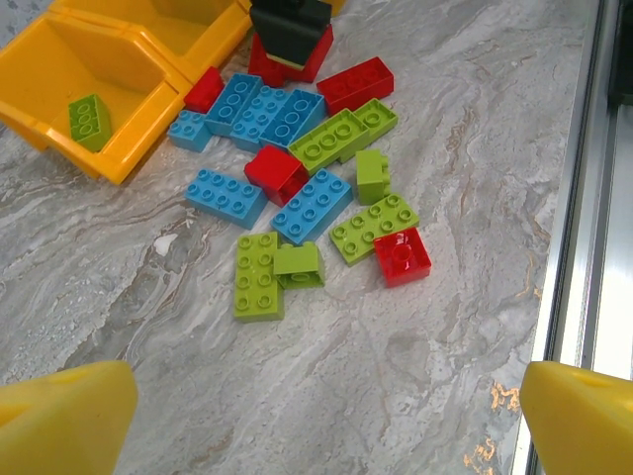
How wide is the small lime brick located at [372, 180], so I know how far to open the claw (mm)? -> About 24 mm
What size is the small lime brick located at [372, 180] along its longest edge (mm)? -> About 40 mm
please estimate depth for the green brick located at [388, 217]
Give it in mm. -> About 297 mm
What depth would a depth sensor at the camera report for the small lime brick located at [372, 180] (mm)? -> About 288 mm
